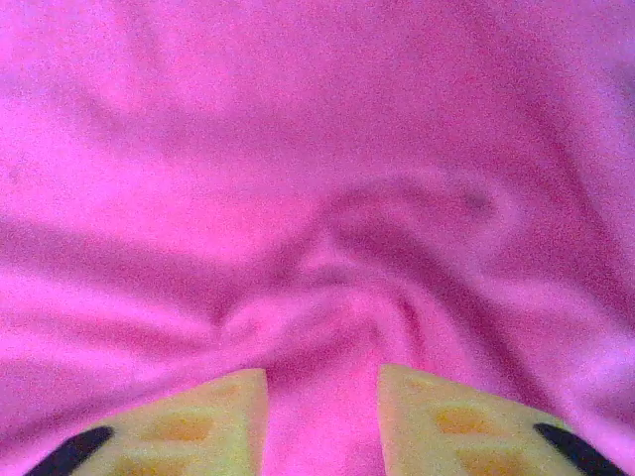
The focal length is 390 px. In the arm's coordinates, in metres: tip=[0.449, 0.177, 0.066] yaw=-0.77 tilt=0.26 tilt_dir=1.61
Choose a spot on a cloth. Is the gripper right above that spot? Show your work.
Cloth: at (316, 192)
Going straight down, the gripper lands at: (346, 305)
Error right in the image ~ -0.010 m
Error up in the image ~ 0.039 m
Image right, in the arm's axes = (cos(yaw), sin(yaw)) = (cos(-0.77), sin(-0.77)) = (0.718, -0.696)
Image up, in the arm's axes = (-sin(yaw), cos(yaw)) = (0.696, 0.718)
Move = error right * image right + error up * image up = -0.010 * (0.718, -0.696) + 0.039 * (0.696, 0.718) = (0.020, 0.035) m
New position = tip + move = (0.449, 0.177) + (0.020, 0.035) = (0.469, 0.212) m
Length of the move = sqrt(0.020**2 + 0.035**2) = 0.040 m
Lined up (within 0.02 m)? 0.040 >= 0.02, so no
